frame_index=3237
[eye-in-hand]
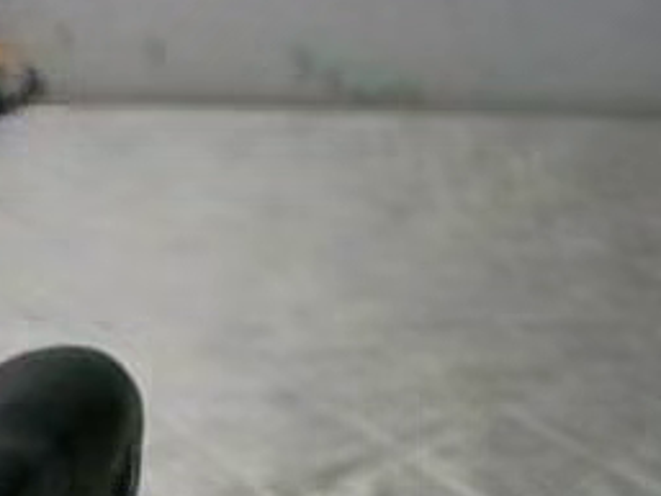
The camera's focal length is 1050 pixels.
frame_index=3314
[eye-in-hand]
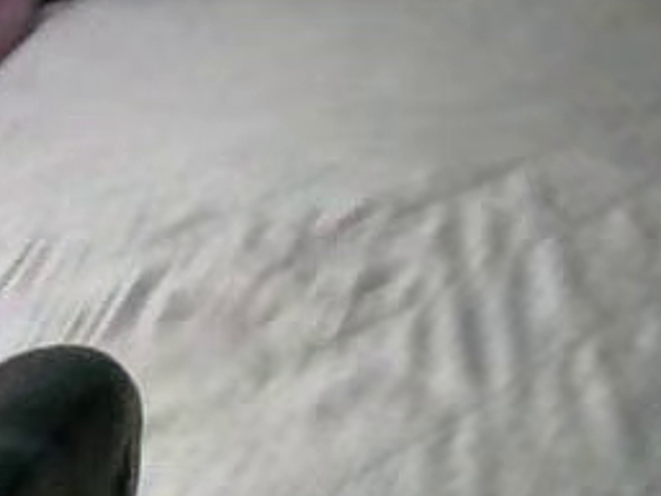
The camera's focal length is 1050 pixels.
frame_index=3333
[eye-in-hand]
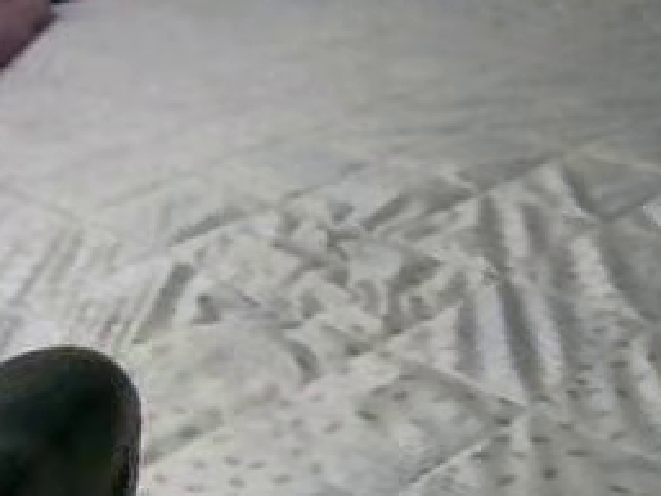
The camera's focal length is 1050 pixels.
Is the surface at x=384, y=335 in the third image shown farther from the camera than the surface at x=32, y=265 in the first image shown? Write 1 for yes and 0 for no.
0
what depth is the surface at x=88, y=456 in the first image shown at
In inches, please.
3.5 inches
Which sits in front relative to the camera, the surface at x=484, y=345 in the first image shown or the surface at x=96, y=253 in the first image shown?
the surface at x=484, y=345 in the first image shown
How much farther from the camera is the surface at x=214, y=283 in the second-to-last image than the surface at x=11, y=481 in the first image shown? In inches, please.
22.1 inches
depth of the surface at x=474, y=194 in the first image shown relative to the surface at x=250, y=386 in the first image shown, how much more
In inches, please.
12.6 inches
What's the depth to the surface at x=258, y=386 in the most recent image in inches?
20.2 inches
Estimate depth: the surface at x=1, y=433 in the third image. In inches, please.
3.2 inches
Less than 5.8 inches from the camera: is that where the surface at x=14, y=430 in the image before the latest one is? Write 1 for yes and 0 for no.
1
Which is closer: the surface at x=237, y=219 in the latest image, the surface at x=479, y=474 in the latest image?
the surface at x=479, y=474 in the latest image
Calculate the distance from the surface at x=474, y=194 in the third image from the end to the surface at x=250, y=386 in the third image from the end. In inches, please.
16.4 inches
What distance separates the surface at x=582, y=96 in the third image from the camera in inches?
34.5 inches
